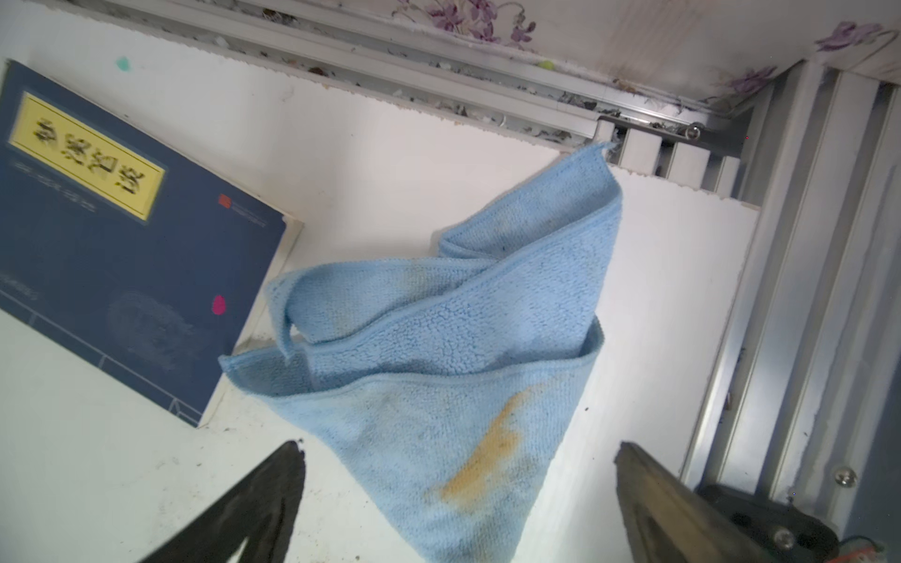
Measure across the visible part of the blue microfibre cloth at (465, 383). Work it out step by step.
Physical size ≈ 14.2 cm
Endpoints: (413, 259), (524, 522)
Size in pixels = sqrt((524 - 413)^2 + (522 - 259)^2) = 285 px
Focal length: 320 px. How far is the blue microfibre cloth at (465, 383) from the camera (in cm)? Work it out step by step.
Distance = focal length * physical size / size in pixels = 320 * 14.2 / 285 = 15.9 cm
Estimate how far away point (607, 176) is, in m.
0.176
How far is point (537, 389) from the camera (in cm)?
15.9
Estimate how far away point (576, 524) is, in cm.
18.3
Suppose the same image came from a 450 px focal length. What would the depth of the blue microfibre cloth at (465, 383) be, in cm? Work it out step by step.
Distance = focal length * physical size / size in pixels = 450 * 14.2 / 285 = 22.4 cm
